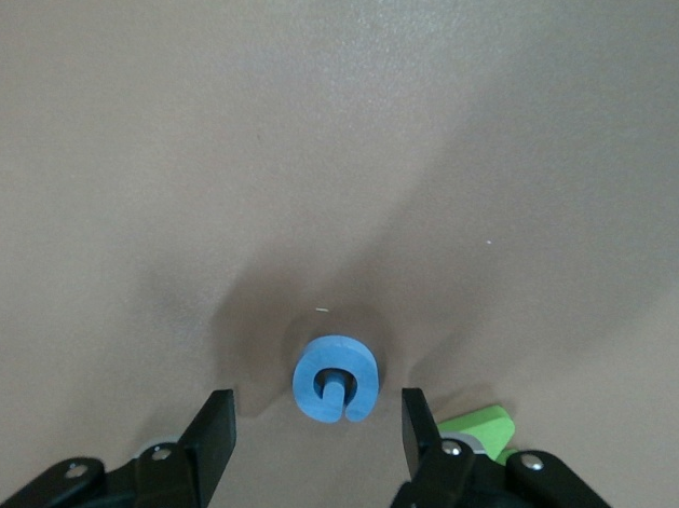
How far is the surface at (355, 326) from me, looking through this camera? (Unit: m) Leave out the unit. 0.157
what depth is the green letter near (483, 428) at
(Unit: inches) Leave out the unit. 6.0
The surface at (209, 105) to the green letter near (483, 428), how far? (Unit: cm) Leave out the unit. 15.2
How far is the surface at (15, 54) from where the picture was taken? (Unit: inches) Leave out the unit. 5.7
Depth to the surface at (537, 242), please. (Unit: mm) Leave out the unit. 148
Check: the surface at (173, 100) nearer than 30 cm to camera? Yes
